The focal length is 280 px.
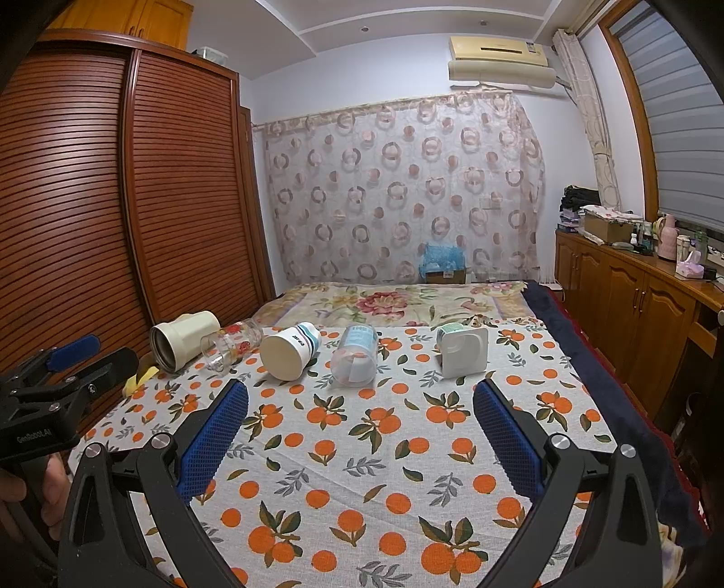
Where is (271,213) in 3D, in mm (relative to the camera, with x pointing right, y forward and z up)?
(-811, 2341, 828)

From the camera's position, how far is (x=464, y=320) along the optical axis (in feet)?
3.563

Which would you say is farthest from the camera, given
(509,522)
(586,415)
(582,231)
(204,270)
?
(582,231)

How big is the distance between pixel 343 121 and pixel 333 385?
7.362 feet

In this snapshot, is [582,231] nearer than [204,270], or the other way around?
[204,270]

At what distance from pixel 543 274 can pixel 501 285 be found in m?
0.923

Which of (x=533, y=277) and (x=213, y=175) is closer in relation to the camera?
(x=213, y=175)

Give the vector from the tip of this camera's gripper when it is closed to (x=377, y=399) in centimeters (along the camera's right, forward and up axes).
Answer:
(1.8, 19.1, -7.7)

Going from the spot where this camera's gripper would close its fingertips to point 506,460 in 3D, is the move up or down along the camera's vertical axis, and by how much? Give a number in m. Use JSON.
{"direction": "down", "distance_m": 0.018}

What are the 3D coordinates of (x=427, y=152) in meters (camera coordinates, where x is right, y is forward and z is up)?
(0.513, 1.881, 1.178)

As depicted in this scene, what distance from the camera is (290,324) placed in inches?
46.45

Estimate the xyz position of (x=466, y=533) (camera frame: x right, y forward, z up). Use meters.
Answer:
(0.080, 0.146, -0.173)

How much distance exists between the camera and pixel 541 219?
1813 mm

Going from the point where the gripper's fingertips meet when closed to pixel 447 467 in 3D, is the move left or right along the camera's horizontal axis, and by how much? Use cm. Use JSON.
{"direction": "right", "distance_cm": 7.8}

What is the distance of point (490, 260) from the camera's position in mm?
2016

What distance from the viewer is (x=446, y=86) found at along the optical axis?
1.623 meters

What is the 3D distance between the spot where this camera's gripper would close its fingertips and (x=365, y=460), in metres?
0.156

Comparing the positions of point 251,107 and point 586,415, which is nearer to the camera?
point 586,415

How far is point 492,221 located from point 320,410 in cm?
207.7

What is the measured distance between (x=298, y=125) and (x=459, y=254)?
5.698 feet

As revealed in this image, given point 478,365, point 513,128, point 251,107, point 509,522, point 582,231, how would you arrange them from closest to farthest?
point 509,522 < point 478,365 < point 582,231 < point 513,128 < point 251,107

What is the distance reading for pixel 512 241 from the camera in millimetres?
1910

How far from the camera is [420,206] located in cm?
205.7

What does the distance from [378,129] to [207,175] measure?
1434 mm

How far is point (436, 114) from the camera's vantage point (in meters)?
1.741

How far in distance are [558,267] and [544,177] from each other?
0.734m

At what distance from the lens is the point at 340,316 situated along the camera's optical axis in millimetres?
1279
